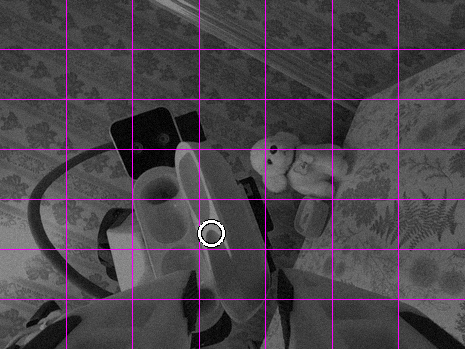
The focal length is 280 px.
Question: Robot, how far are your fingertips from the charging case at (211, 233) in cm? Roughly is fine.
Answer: 2 centimetres.

